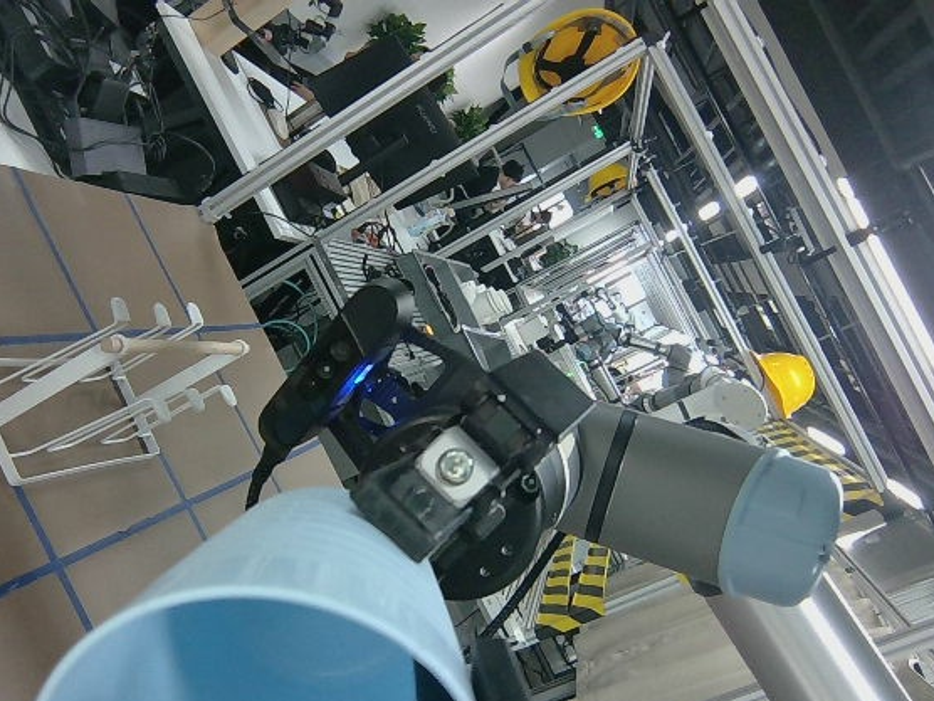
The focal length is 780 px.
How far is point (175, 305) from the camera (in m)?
1.19
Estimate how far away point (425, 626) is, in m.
0.14
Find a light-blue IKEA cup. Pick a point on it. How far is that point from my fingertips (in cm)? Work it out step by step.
Where the fingertips would meet: pixel (464, 686), depth: about 16.0 cm
Light-blue IKEA cup: pixel (278, 643), depth: about 20.4 cm
Forward = object depth - fingertip depth = 20.4 - 16.0 = 4.4 cm
Right of the fingertips: about -4.6 cm
Down from the fingertips: about 0.4 cm
Total distance = sqrt(forward^2 + right^2 + down^2) = sqrt(4.4^2 + (-4.6)^2 + 0.4^2) = 6.4 cm
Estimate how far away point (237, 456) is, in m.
1.15
